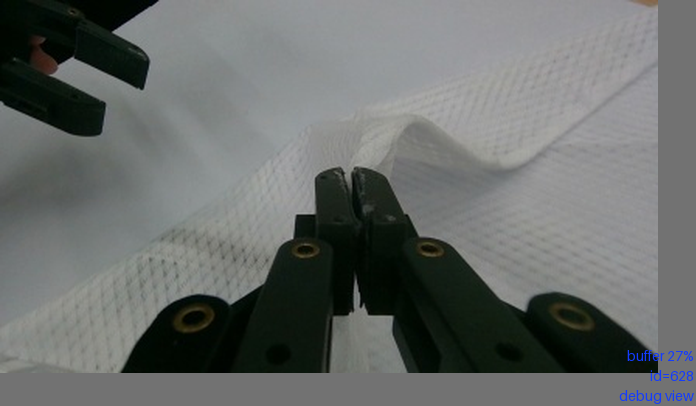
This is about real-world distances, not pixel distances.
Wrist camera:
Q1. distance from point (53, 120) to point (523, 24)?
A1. Estimated: 30.3 centimeters.

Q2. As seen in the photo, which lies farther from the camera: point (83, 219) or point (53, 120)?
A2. Point (83, 219) is further.

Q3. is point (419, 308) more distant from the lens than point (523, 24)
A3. No.

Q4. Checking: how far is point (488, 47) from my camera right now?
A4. Approximately 24.6 centimeters.

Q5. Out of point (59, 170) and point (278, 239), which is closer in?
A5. Looks like point (278, 239).

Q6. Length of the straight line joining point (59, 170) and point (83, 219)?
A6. Somewhere around 6.7 centimeters.

